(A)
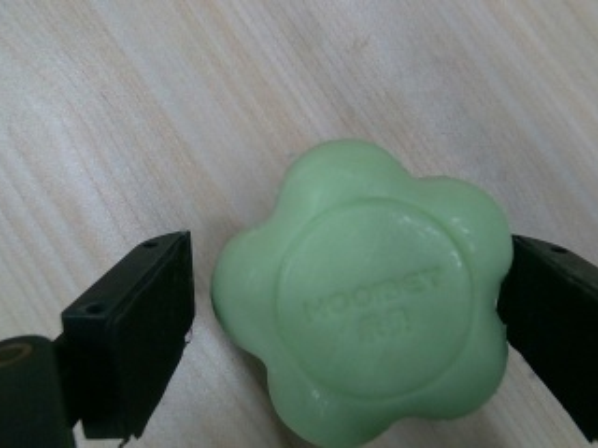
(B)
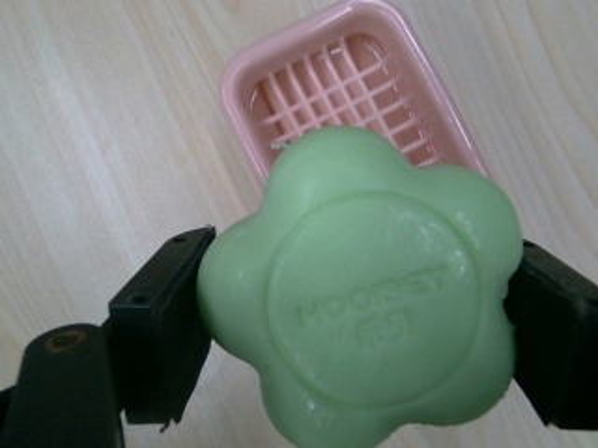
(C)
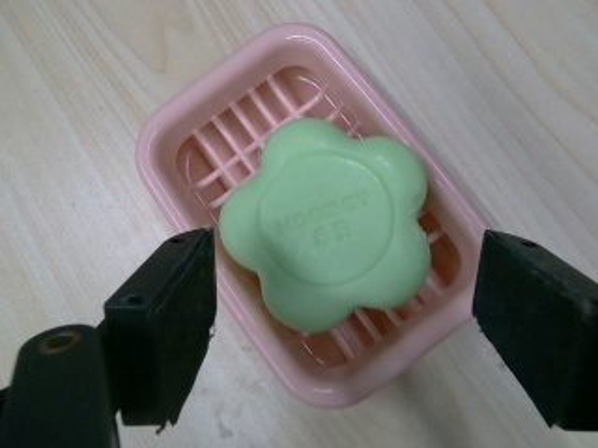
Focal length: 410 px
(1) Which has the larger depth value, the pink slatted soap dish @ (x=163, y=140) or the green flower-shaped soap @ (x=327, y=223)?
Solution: The pink slatted soap dish.
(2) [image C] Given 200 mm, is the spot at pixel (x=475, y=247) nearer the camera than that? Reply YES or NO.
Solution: YES.
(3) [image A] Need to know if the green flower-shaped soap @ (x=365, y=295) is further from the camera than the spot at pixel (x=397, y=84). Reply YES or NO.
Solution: NO.
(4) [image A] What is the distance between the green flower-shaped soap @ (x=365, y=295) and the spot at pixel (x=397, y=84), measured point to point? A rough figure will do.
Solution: Around 66 mm.
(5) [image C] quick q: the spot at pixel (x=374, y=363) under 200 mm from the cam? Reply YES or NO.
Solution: YES.
